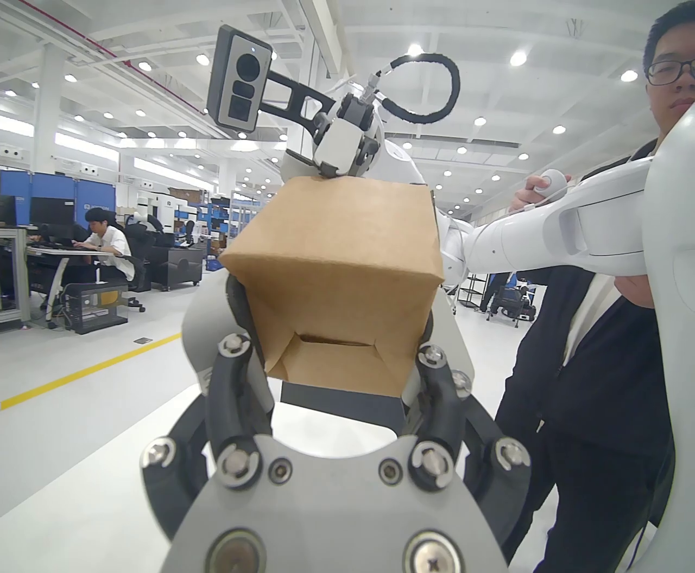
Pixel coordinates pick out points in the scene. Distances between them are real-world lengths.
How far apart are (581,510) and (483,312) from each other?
229.83 inches

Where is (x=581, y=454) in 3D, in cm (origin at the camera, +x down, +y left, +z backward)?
(32.9, -48.6, -47.6)

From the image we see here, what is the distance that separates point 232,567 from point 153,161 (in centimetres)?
790.0

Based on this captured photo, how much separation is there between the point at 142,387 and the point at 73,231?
5.723ft

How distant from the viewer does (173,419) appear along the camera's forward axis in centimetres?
60.2

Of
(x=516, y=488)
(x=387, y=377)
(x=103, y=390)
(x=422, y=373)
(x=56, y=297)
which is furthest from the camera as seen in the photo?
(x=56, y=297)

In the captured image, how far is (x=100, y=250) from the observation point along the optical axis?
252.2 centimetres

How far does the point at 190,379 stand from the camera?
188.9 cm

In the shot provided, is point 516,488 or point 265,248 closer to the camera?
point 516,488

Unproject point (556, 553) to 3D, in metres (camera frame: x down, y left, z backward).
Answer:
(0.607, -0.501, -0.515)

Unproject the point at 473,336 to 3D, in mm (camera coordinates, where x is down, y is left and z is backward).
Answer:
(736, -2162, -4153)

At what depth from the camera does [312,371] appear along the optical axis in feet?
0.422

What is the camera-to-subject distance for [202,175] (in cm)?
615.4

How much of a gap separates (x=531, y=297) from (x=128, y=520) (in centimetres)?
694.7

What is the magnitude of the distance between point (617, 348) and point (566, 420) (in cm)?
17.5

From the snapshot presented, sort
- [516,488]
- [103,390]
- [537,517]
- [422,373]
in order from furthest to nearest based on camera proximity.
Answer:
[103,390], [537,517], [422,373], [516,488]

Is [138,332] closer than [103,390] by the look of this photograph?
No

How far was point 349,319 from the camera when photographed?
103 mm

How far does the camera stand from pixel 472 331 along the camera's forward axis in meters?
4.395

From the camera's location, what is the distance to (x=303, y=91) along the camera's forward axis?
231 millimetres

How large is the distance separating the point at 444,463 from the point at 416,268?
0.182 ft

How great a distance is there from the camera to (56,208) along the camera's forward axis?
212.8 cm

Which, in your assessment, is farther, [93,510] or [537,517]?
[537,517]
